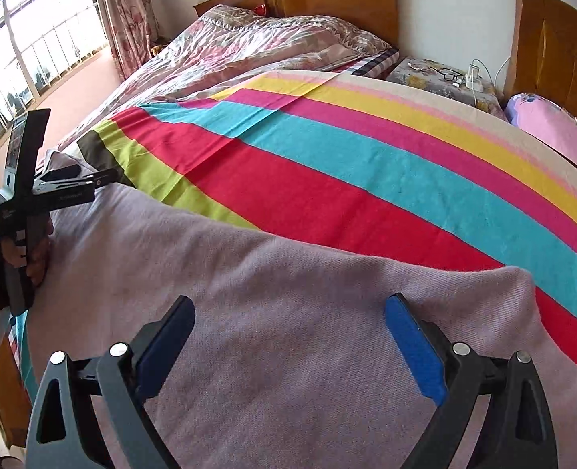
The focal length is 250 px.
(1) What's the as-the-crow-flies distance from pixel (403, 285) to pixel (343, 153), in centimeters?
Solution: 13.3 centimeters
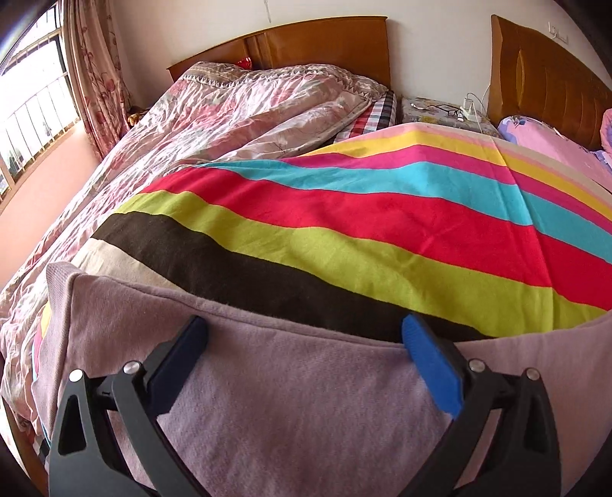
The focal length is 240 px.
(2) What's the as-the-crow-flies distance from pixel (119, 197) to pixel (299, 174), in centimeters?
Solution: 72.8 centimeters
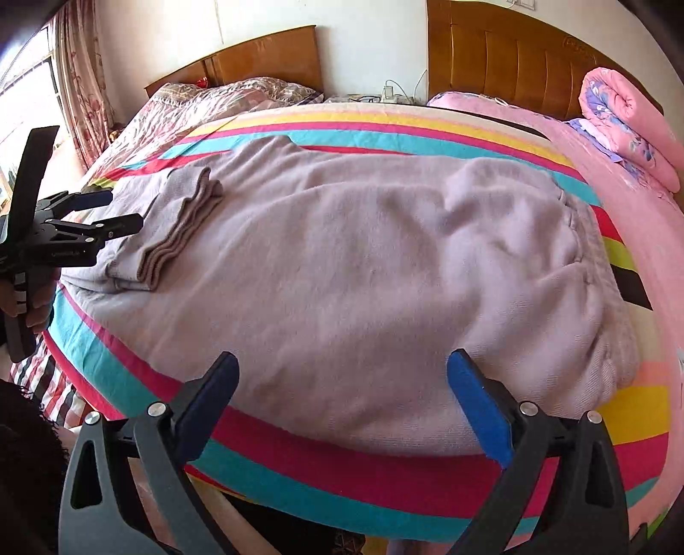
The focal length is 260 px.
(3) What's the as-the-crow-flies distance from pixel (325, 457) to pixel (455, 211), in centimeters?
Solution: 17.9 centimeters
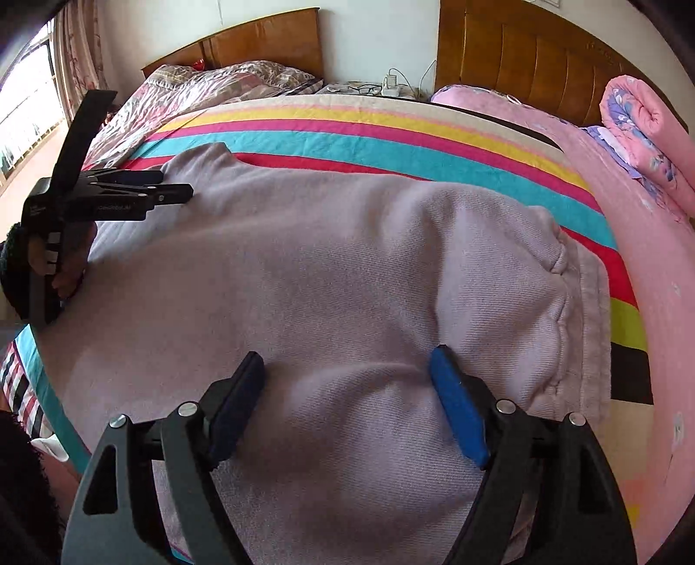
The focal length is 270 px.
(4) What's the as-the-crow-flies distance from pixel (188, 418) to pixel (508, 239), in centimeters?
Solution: 15.3 centimeters
